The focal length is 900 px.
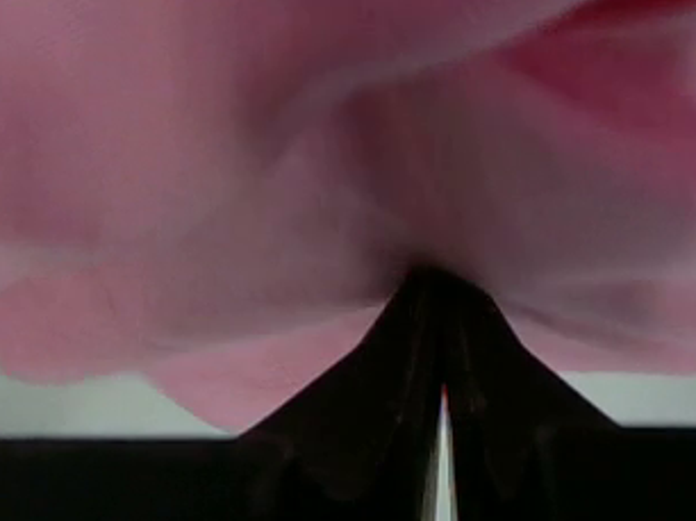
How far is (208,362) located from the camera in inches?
7.56

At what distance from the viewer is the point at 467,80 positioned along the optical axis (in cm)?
11.6

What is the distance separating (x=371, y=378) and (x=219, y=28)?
51 mm

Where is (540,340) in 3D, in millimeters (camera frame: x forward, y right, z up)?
(160, 34, -14)

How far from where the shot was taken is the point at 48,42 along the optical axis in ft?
0.41

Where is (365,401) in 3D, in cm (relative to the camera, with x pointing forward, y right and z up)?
(9.1, 0.2, -1.4)

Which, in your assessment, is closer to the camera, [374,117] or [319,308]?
[374,117]

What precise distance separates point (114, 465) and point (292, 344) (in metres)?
0.15

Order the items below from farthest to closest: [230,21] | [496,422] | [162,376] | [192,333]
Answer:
1. [162,376]
2. [192,333]
3. [230,21]
4. [496,422]

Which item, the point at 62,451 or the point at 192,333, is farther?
the point at 192,333

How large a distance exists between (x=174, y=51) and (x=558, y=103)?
5.2cm

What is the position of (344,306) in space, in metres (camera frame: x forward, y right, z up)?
(0.164, 0.000, -0.008)

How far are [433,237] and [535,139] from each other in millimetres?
27

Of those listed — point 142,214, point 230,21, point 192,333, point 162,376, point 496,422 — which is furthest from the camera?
point 162,376

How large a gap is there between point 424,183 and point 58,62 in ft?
0.18

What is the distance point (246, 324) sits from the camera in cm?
17.7

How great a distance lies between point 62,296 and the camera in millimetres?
170

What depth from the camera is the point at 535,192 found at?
4.96 inches

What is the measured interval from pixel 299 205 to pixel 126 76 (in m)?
0.03

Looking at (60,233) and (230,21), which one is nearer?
(230,21)

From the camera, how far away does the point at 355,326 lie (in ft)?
0.56

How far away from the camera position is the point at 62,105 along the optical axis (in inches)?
5.27

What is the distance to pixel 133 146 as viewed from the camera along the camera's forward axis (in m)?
0.14
